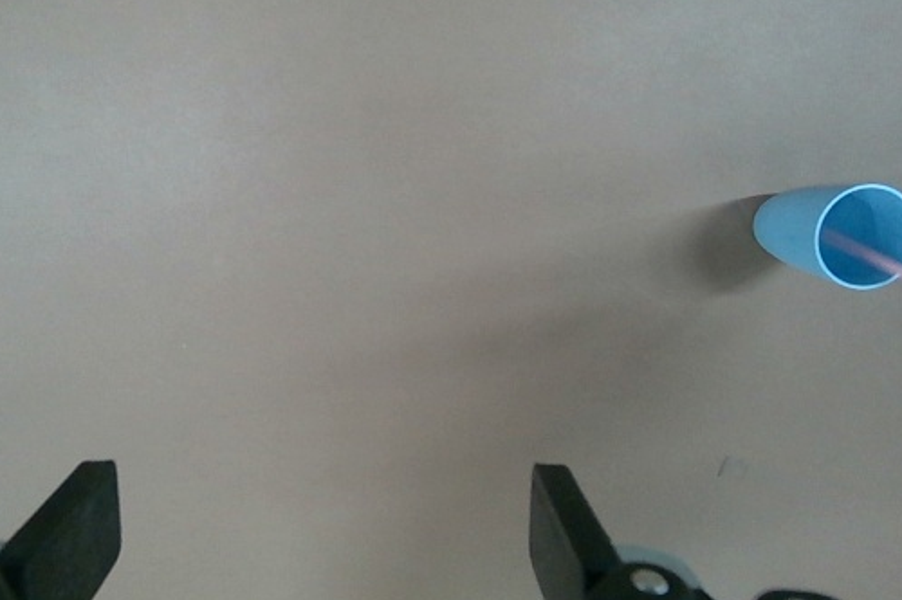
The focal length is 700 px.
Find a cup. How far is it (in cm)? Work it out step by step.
Pixel: (803, 229)
Edge pixels: (837, 186), (837, 283)
Size in pixels = 283 − 186 = 97 px
Physical size ≈ 7.6 cm
Distance from the camera = focal length × physical size / size in pixels = 700 × 7.6 / 97 = 54.8 cm
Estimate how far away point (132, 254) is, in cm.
60.4
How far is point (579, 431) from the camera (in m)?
0.63
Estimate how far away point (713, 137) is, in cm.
60.3
